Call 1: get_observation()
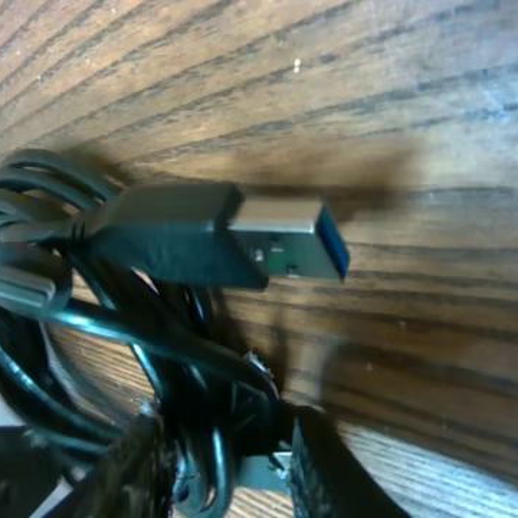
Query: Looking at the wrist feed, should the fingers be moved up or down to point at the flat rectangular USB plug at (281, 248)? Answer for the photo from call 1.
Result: That's a move up.
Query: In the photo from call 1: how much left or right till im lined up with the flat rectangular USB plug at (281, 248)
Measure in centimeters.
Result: 0.6cm right, roughly.
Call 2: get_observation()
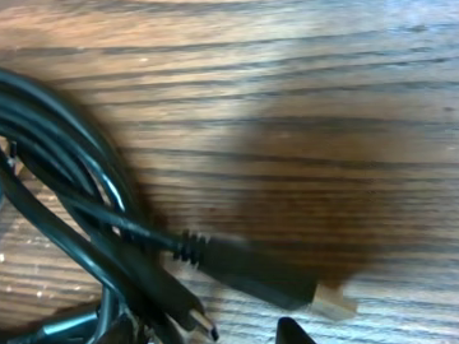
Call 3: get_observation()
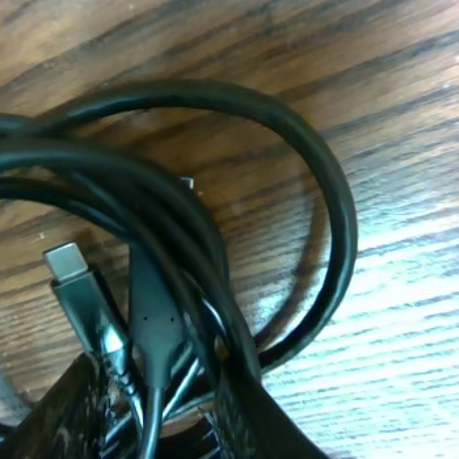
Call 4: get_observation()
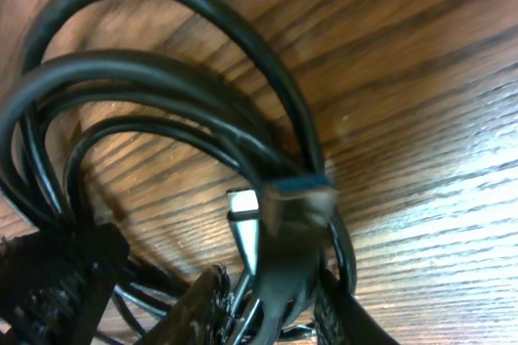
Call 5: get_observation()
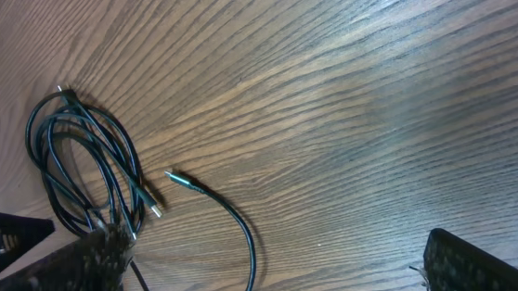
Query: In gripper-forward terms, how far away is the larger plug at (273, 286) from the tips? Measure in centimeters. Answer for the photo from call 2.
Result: About 2.2cm along the axis.
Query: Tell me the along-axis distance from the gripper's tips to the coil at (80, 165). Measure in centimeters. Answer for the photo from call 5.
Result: Approximately 23.3cm.
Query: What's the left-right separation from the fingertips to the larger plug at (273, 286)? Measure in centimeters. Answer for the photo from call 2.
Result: Just about 1.6cm right.
